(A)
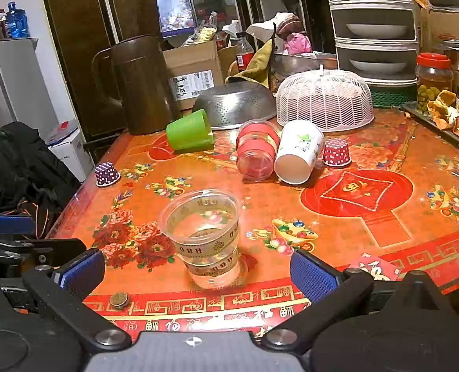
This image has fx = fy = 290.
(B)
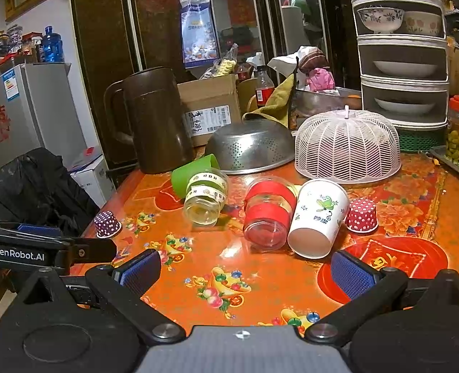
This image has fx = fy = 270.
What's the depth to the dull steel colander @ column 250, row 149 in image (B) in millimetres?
559 mm
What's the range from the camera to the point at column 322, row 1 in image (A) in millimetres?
1142 mm
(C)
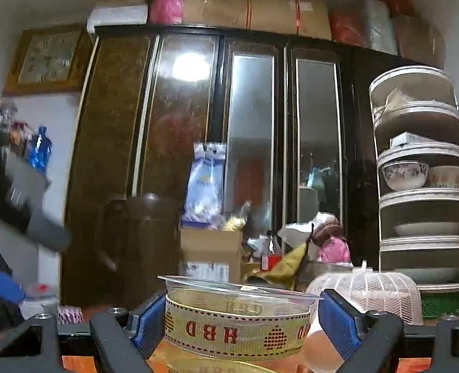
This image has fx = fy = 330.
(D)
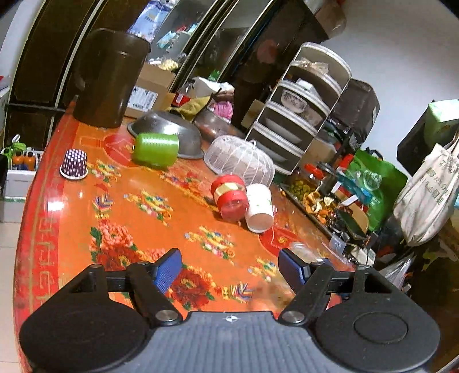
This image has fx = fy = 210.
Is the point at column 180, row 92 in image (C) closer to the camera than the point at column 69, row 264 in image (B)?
no
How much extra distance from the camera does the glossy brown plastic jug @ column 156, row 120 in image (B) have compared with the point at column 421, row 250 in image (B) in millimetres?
356 mm
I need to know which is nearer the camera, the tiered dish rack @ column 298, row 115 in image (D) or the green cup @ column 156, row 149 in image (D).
the green cup
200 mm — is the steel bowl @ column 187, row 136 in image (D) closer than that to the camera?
no
